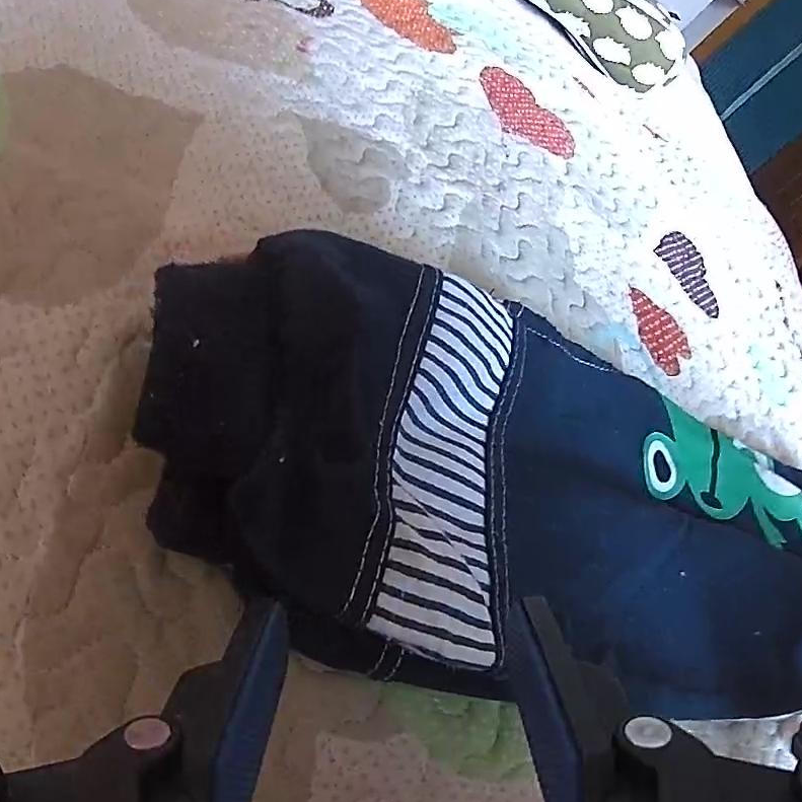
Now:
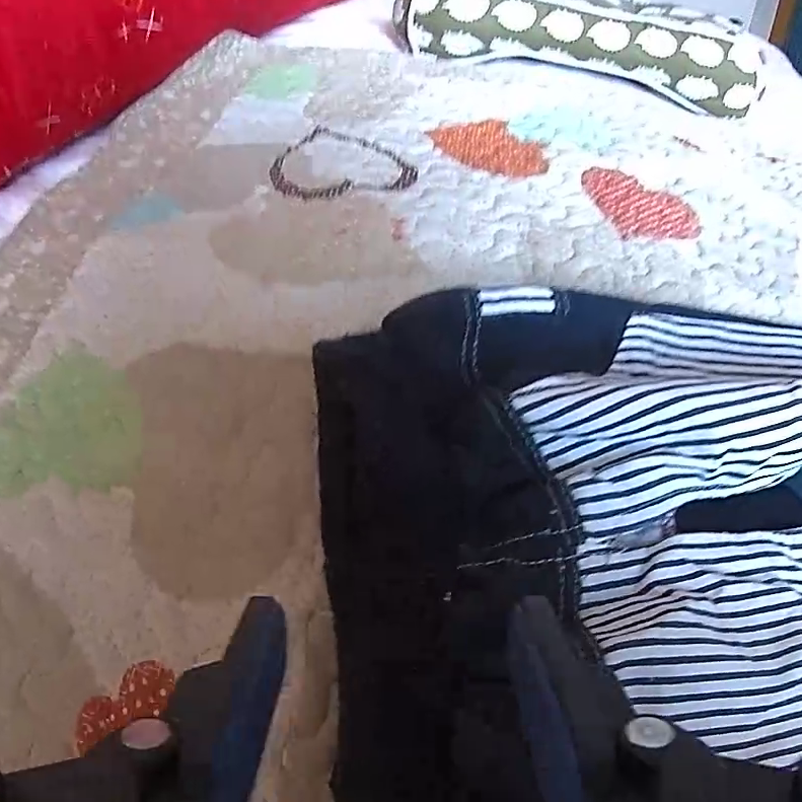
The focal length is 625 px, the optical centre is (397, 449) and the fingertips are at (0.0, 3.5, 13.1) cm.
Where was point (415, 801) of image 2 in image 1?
[203, 550]
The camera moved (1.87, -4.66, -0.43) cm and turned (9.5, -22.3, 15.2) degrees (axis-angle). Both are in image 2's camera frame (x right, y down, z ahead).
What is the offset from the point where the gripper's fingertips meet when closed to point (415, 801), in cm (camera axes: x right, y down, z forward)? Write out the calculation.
Same point in image 1: (203, 550)
Lens distortion: too large to triangulate
Depth ≈ 16.6 cm
Right of the camera ≈ 0.5 cm
Down from the camera ≈ 10.6 cm
From the fingertips = (right, down, depth) − fingertips = (0.5, 10.6, 16.6) − (0.0, 3.5, 13.1) = (0.5, 7.1, 3.5) cm
Between the fingers? no
